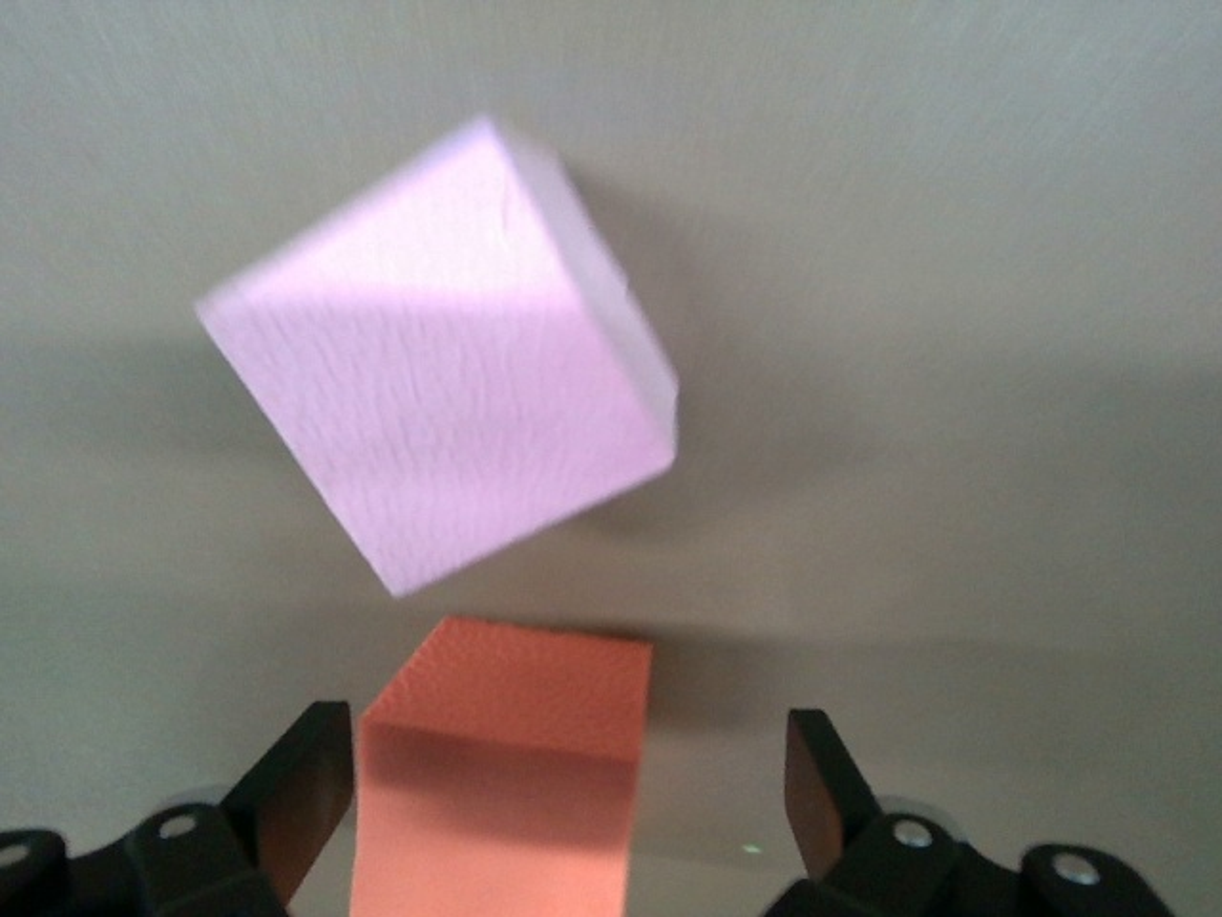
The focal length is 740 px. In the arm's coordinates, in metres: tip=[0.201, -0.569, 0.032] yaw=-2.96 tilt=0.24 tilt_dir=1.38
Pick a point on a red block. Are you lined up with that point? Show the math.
Red block: at (508, 763)
Going straight down, the gripper lands at: (570, 746)
Gap right in the picture: about -0.010 m
Gap up in the picture: about 0.009 m, after correcting for the viewing angle (in raw pixels, the point is below the landing spot)
Picture right, in the arm's axes = (cos(yaw), sin(yaw)) = (cos(-2.96), sin(-2.96)) = (-0.984, -0.181)
Picture up, in the arm's axes = (-sin(yaw), cos(yaw)) = (0.181, -0.984)
Move = gap right * picture right + gap up * picture up = -0.010 * (-0.984, -0.181) + 0.009 * (0.181, -0.984) = (0.011, -0.007) m
New position = tip + move = (0.201, -0.569) + (0.011, -0.007) = (0.212, -0.576) m
Distance to move = sqrt(0.011^2 + (-0.007)^2) = 0.013 m
Lined up (within 0.02 m)? 0.013 < 0.02, so yes
